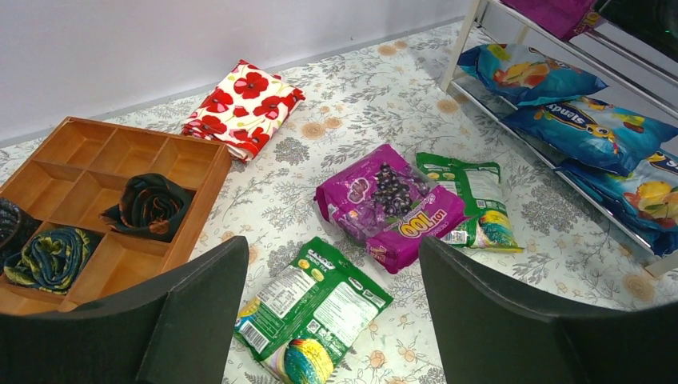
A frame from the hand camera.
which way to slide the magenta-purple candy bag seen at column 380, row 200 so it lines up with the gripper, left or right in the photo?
left
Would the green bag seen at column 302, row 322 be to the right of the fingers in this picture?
no
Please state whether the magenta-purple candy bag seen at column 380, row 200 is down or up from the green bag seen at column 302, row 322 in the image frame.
up
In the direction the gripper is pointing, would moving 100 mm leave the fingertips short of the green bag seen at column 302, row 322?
no
